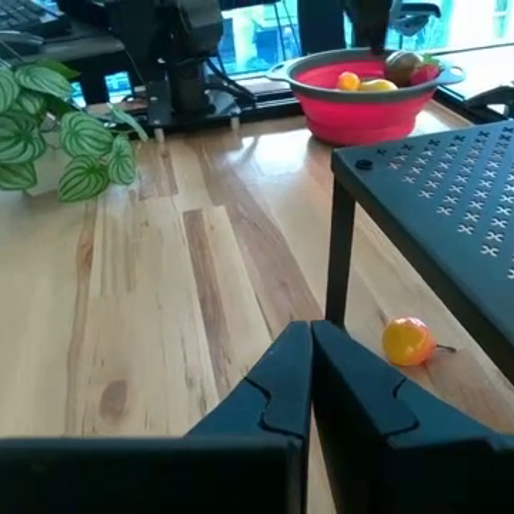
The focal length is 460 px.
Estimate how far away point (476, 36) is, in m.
3.547
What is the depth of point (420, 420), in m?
0.061
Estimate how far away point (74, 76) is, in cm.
52.5
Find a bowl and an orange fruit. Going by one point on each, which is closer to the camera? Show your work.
Bowl: at (353, 116), depth ≈ 53.6 cm
Orange fruit: at (410, 344), depth ≈ 29.2 cm
Compare the depths: 29.2 < 53.6
Answer: orange fruit
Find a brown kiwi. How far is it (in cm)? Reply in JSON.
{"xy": [403, 62], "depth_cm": 57.3}
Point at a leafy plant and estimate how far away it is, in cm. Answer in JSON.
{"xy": [7, 106], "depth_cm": 45.0}
